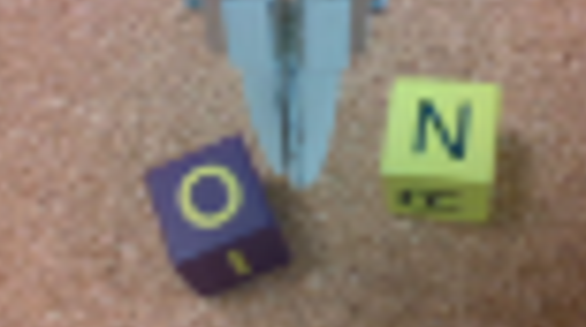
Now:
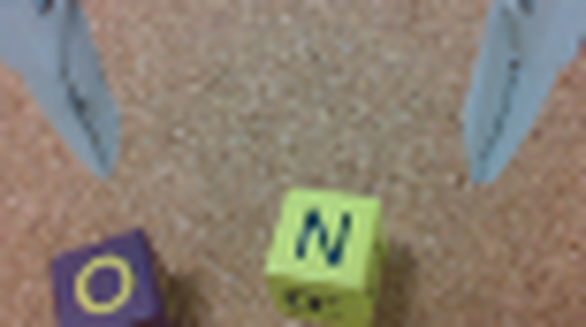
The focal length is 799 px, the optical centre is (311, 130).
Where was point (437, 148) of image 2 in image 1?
[537, 24]
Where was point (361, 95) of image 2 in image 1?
out of view
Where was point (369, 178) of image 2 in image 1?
[467, 63]
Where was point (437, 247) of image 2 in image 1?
[550, 131]
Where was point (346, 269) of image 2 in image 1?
[469, 162]
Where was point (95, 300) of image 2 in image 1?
[202, 213]
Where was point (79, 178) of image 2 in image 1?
[147, 83]
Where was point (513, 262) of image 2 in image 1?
out of view
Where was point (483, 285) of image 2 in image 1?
out of view
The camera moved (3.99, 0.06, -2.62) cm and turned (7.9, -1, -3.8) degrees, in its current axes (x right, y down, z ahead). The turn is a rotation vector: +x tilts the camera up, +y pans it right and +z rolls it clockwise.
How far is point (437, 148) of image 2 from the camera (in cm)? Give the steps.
Same point in image 1: (537, 24)
Lens distortion: small
Without the rotation = (537, 24) rotated by (-7.9, 1, 3.8) degrees = (553, 150)
Parallax in x = 553 - 437 = 116 px
Pixels from centre = 553 - 311 = 242 px
Depth = (focal length * move right - pixels from centre * move ahead) / parallax = (799 * 3.99 - 242 * (-2.62)) / 116 = (3188.01 - (-634.04)) / 116 = 3822.05 / 116 = 32.9 cm
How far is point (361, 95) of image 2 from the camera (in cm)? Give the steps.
Same point in image 1: out of view, so can't triangulate
Estimated depth: about 35.5 cm
